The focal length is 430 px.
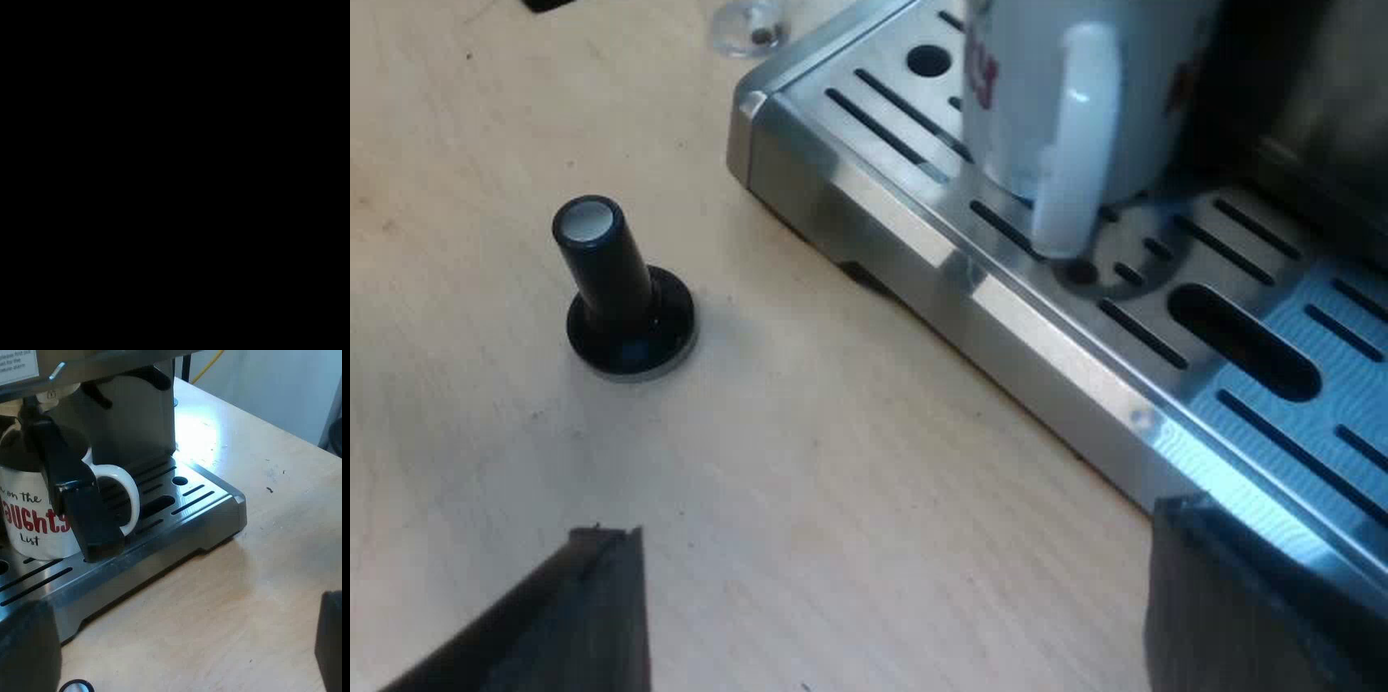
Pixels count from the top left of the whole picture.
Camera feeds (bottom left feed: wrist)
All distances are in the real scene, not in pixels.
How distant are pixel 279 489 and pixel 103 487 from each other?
258 mm

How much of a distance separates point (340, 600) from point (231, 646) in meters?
0.308

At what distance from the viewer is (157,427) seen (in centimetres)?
51.3

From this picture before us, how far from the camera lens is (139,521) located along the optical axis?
44.0 centimetres

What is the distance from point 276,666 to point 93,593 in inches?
6.94

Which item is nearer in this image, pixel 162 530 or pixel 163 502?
pixel 162 530

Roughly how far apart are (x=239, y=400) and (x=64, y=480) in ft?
4.303

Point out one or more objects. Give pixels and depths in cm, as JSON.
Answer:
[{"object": "white mug", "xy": [24, 517], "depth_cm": 35.6}, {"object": "espresso machine", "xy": [128, 414], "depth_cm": 47.1}]

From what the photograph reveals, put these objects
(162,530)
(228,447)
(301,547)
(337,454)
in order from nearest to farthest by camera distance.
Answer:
(162,530) → (301,547) → (228,447) → (337,454)

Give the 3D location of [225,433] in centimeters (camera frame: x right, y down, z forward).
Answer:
(9.0, -14.5, 71.4)

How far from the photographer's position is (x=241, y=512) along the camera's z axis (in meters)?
0.491

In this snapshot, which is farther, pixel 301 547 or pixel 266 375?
pixel 266 375

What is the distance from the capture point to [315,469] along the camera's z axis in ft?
2.124

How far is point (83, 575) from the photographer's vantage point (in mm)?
379

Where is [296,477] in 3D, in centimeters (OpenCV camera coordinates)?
(18.2, -6.3, 62.8)

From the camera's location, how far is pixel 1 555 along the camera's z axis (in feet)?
1.275

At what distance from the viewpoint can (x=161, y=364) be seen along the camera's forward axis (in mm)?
456

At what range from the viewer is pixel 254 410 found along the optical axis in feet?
4.744
